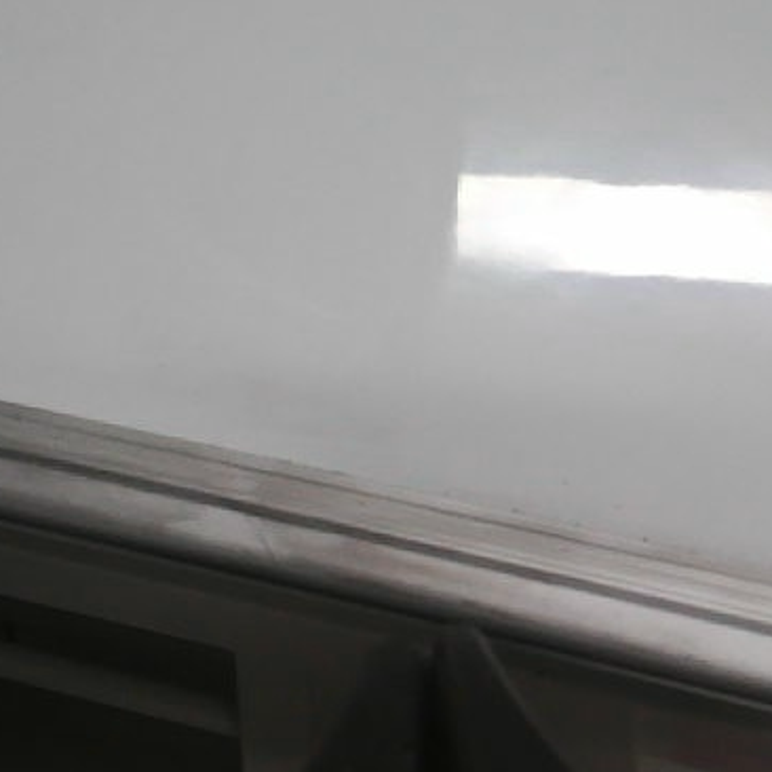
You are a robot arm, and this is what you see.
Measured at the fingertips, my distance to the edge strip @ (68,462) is 4.0 in.
